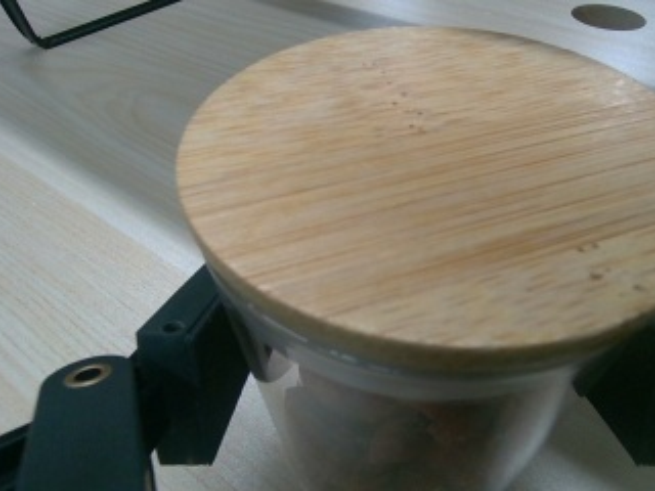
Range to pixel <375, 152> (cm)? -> 6.7
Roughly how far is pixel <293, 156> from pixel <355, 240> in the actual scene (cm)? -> 1.9
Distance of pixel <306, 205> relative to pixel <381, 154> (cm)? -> 1.5
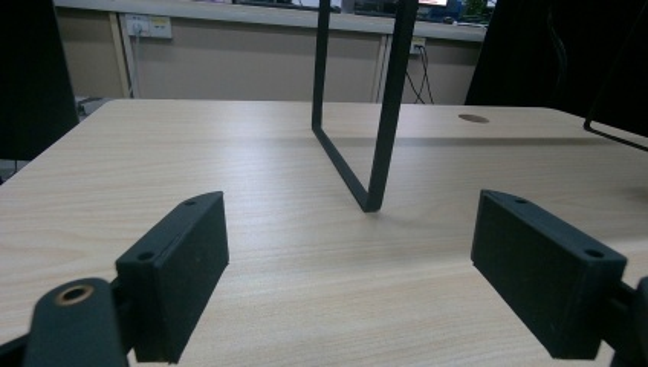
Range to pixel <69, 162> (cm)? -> 36.7
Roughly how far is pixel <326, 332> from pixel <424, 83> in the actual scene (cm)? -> 203.5
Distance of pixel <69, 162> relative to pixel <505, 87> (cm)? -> 169.7
